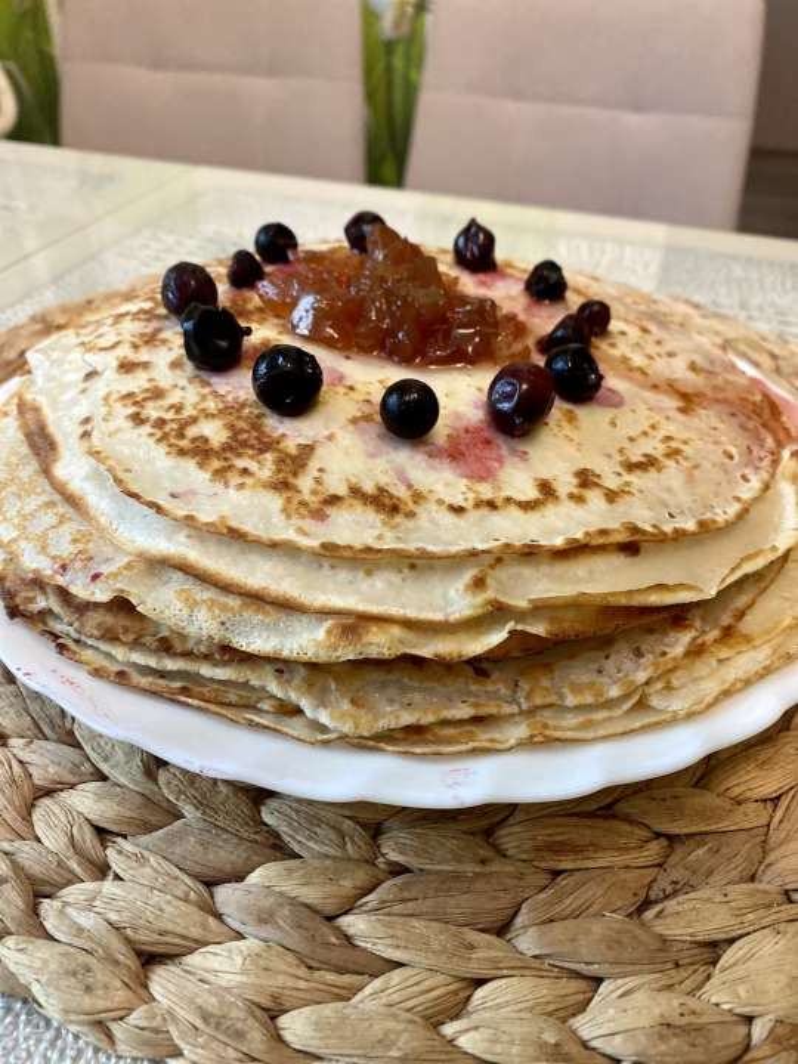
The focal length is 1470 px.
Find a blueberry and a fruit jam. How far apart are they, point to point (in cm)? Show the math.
Blueberry: pixel (519, 398), depth ≈ 38.9 cm
Fruit jam: pixel (390, 305), depth ≈ 43.0 cm
Difference across the image ≈ 4.6 cm
Depth difference = 43.0 − 38.9 = 4.1 cm
Straight-line distance = √(difference across the image² + depth difference²) = √(4.6² + 4.1²) = 6.2 cm
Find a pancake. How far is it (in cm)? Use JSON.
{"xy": [432, 472], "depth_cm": 38.3}
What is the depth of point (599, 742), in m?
0.360
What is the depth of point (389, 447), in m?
0.391
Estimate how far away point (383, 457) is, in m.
0.387
